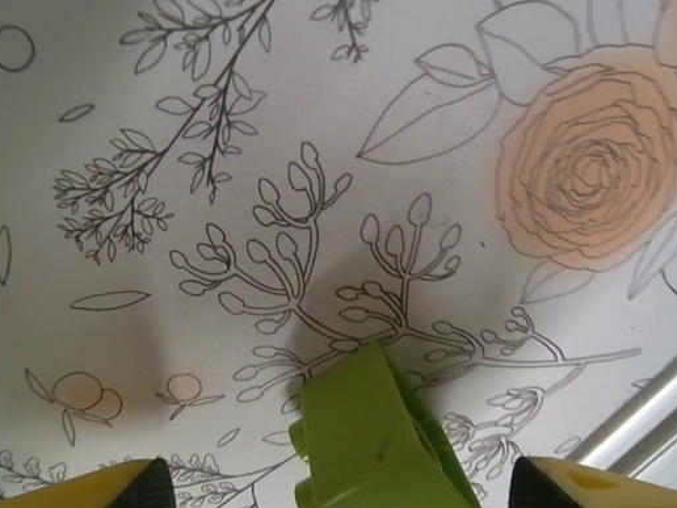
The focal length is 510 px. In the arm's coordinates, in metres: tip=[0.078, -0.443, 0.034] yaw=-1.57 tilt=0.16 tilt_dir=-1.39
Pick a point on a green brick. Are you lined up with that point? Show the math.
Green brick: pixel (386, 485)
Spot straight below the gripper: (341, 481)
Gap right in the picture: about 0.006 m
Gap up in the picture: about 0.010 m
Picture right, in the arm's axes = (cos(yaw), sin(yaw)) = (cos(-1.57), sin(-1.57)) = (0.001, -1.000)
Picture up, in the arm's axes = (-sin(yaw), cos(yaw)) = (1.000, 0.001)
Move = gap right * picture right + gap up * picture up = 0.006 * (0.001, -1.000) + 0.010 * (1.000, 0.001) = (0.010, -0.006) m
New position = tip + move = (0.078, -0.443) + (0.010, -0.006) = (0.088, -0.449) m
Length of the move = sqrt(0.010^2 + (-0.006)^2) = 0.012 m
Lined up (within 0.02 m)? 0.012 < 0.02, so yes
